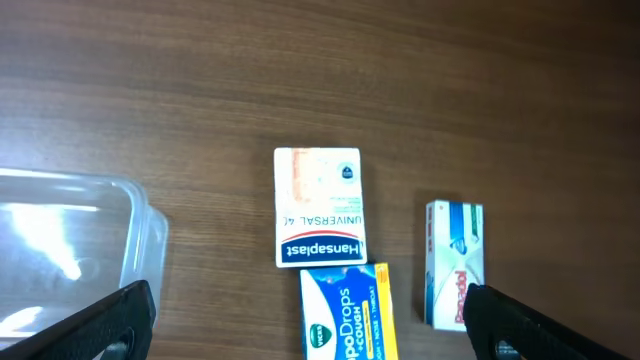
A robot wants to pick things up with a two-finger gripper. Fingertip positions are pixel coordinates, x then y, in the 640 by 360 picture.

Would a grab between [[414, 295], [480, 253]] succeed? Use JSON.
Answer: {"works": true}

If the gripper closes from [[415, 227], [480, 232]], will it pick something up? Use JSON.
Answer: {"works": true}

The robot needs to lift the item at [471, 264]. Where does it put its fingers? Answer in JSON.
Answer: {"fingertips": [[412, 269], [482, 285]]}

